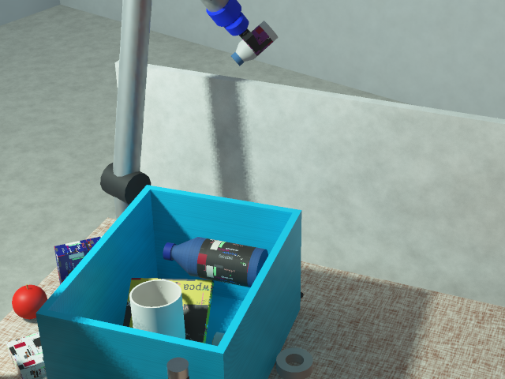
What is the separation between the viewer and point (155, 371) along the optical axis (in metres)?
1.322

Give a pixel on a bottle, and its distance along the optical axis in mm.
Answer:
(218, 260), 1487 mm

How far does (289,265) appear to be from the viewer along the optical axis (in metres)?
1.558

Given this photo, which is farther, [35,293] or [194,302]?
[35,293]

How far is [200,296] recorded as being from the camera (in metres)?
1.514

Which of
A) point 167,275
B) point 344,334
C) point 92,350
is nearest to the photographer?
point 92,350

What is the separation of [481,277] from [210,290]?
0.614m

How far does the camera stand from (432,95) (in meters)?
4.344

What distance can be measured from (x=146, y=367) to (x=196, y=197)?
0.398m

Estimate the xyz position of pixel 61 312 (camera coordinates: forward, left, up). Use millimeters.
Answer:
(1397, 297, -191)

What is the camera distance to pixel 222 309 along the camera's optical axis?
1695mm

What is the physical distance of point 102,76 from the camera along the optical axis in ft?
15.773

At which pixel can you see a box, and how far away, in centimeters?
(28, 356), 155.0 centimeters

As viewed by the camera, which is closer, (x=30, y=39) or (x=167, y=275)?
(x=167, y=275)

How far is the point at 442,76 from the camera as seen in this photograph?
13.991 feet

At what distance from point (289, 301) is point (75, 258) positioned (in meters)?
0.426

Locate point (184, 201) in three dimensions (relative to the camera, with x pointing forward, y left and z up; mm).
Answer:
(1644, 125, -22)

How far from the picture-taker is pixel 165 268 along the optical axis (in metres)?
1.739

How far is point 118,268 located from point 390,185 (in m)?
0.575
